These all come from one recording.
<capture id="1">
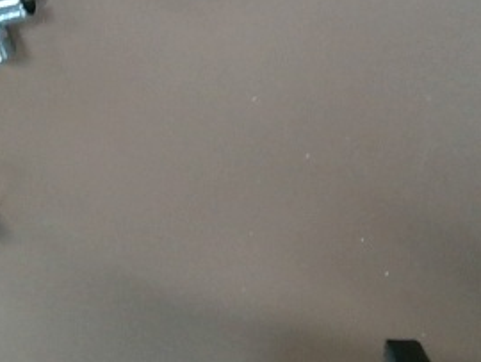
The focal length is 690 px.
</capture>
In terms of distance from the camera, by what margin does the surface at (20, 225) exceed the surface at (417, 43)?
3.8 in
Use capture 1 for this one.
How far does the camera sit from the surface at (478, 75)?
13.2 in
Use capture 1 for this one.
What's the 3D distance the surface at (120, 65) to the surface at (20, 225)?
5.2 in
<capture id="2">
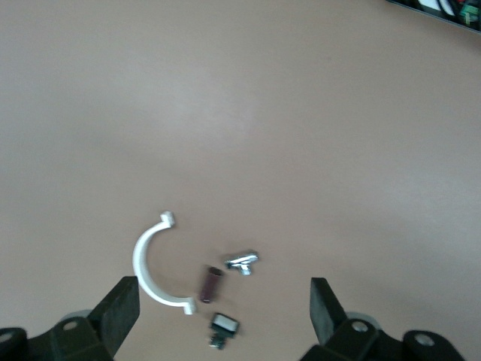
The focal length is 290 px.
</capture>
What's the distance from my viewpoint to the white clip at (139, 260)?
22.3 in
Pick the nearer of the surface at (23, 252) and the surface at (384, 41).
The surface at (384, 41)
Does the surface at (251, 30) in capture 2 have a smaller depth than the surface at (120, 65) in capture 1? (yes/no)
No
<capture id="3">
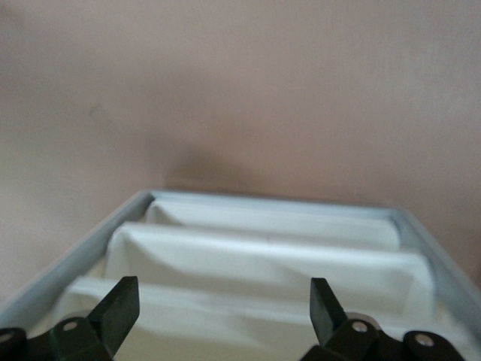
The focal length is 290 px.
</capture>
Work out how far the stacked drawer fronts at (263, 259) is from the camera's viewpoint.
9.6 in
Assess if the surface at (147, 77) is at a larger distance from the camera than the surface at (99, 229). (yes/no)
Yes
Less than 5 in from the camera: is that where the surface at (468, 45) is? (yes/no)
No
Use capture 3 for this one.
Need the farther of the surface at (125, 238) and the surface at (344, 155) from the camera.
The surface at (344, 155)
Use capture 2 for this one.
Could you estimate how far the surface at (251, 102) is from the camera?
20.7 in
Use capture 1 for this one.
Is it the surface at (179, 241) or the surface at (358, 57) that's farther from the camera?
The surface at (179, 241)
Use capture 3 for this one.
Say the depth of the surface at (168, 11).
10.7 in
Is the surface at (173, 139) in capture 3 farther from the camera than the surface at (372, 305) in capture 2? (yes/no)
No
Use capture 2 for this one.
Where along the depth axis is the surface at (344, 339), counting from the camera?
3.9 in
